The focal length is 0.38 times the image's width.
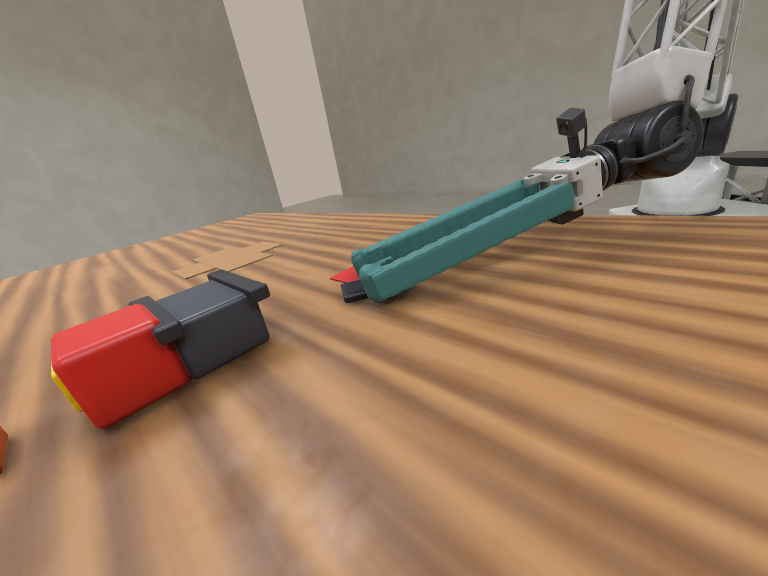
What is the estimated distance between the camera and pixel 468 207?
1.436 feet

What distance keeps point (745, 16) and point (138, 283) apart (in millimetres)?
5538

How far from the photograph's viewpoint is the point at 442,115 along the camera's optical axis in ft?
18.346

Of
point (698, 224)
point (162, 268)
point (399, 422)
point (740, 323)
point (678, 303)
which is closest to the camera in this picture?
point (399, 422)

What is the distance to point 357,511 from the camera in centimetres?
15.8

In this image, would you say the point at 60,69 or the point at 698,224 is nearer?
the point at 698,224

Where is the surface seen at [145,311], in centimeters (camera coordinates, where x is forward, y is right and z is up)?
(27.7, -21.4, -2.1)

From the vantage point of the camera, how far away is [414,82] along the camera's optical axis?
569.8 centimetres

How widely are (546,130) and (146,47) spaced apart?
626.3 cm

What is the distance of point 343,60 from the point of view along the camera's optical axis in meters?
6.553

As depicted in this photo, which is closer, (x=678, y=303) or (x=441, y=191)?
(x=678, y=303)

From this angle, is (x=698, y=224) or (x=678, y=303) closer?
(x=678, y=303)

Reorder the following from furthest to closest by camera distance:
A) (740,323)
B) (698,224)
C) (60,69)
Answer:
(60,69), (698,224), (740,323)

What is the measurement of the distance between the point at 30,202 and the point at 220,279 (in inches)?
241.04

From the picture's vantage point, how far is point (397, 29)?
5.518m

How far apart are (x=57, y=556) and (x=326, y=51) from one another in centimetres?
853.8

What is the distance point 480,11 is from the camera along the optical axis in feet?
15.033

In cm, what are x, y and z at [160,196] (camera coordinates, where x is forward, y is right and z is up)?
(522.0, -377.6, 154.6)

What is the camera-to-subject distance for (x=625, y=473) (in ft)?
0.506

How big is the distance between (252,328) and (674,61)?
577 millimetres

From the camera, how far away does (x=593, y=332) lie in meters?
0.258

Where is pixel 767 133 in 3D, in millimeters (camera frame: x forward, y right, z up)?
(3300, 4096, 1650)

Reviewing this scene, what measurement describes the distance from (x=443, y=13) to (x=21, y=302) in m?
6.370
